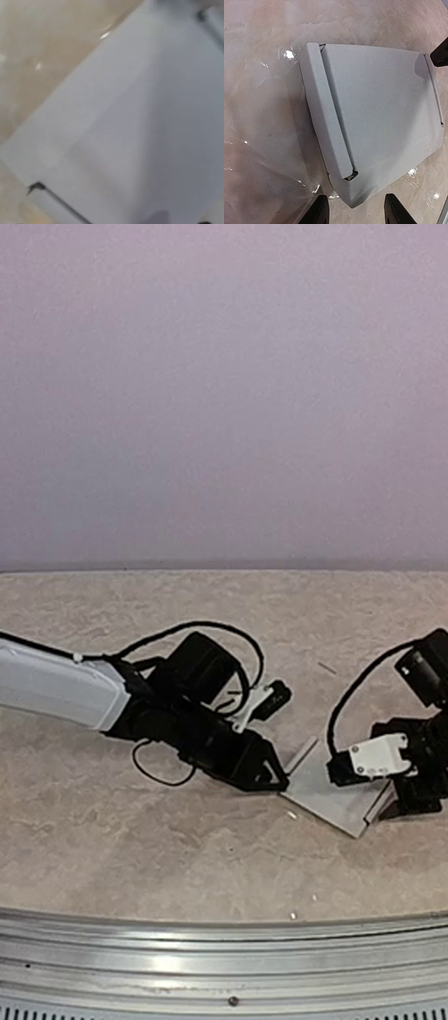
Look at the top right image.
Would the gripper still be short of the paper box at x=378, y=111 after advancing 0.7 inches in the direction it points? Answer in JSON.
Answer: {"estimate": true}
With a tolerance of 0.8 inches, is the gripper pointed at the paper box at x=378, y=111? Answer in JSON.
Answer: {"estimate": false}
